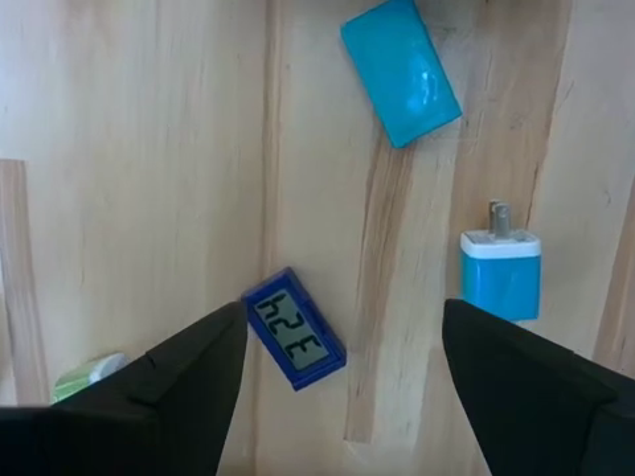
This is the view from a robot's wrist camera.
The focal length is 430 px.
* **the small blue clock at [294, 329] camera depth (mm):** 234
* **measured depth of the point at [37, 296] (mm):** 259
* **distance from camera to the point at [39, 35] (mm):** 225
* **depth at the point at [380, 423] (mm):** 256
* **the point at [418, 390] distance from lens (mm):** 249
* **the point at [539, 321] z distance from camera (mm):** 233
